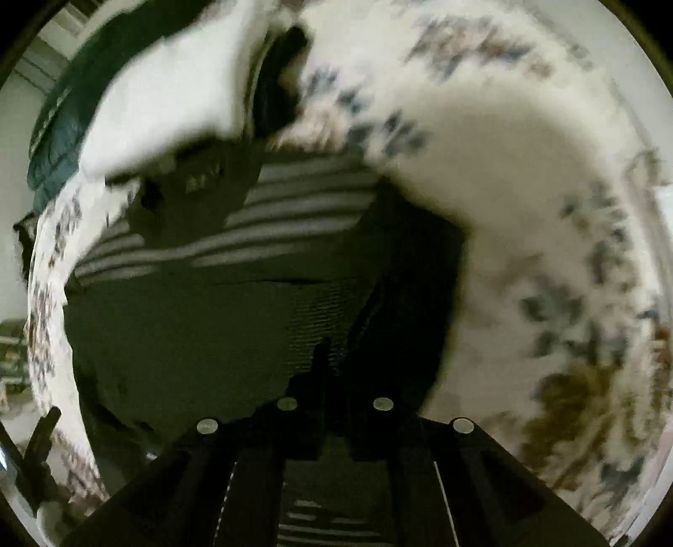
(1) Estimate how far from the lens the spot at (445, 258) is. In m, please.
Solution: The depth is 0.160 m.
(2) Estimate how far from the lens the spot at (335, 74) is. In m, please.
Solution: The depth is 0.189 m.
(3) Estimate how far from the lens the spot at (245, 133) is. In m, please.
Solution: The depth is 0.197 m.
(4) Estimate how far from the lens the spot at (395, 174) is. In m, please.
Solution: The depth is 0.174 m.
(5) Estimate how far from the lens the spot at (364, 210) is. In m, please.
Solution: The depth is 0.171 m.
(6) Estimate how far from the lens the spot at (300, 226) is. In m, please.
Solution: The depth is 0.172 m.
